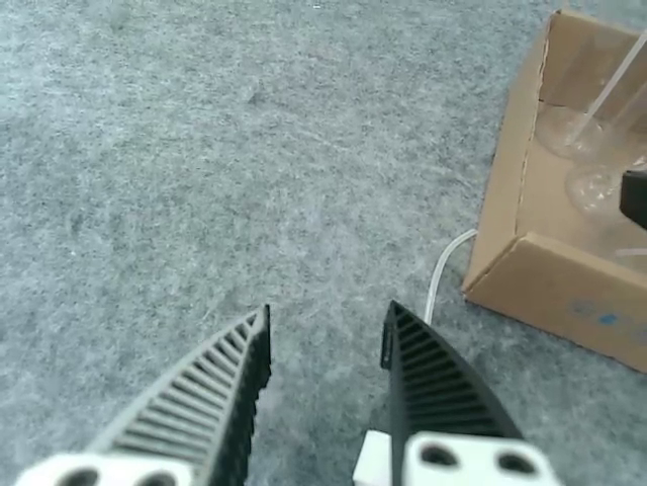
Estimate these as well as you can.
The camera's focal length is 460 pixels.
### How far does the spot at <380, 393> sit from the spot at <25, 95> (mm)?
roughly 218 mm

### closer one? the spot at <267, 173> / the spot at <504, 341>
The spot at <504, 341>.

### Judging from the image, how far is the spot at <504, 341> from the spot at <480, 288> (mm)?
That's roughly 26 mm.

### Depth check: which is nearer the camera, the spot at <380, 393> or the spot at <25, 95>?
The spot at <380, 393> is closer.

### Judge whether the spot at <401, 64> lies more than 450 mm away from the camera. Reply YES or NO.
NO

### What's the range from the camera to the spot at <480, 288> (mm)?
About 176 mm.

